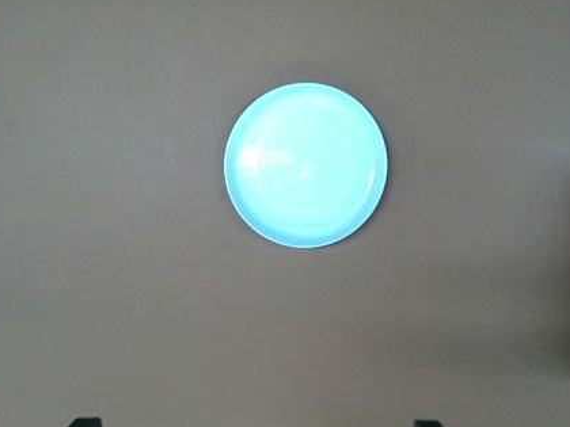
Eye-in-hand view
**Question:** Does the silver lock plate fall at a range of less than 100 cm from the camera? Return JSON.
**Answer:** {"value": null}

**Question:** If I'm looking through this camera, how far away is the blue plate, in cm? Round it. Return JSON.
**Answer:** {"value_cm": 62}

